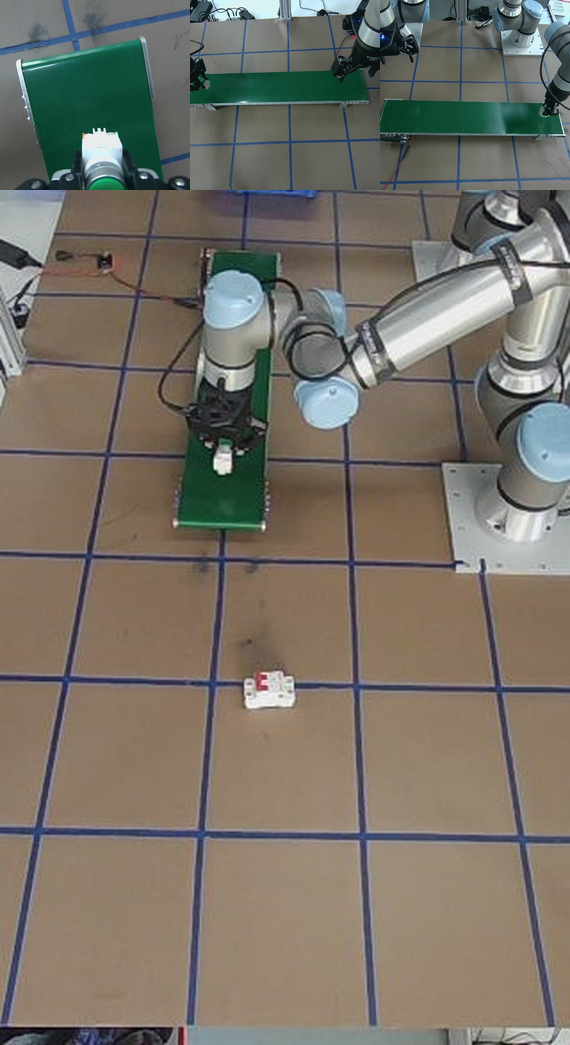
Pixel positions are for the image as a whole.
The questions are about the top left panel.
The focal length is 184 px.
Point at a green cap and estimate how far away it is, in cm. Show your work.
Pixel: (107, 184)
Edges: (92, 183), (121, 183)
Apparent span = 121 − 92 = 29 px
Actual span ≈ 1.7 cm
Distance = focal length × actual span / apparent span = 184 × 1.7 / 29 = 10.8 cm
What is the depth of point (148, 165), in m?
0.23
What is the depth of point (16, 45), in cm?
27.1
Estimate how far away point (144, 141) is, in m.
0.23
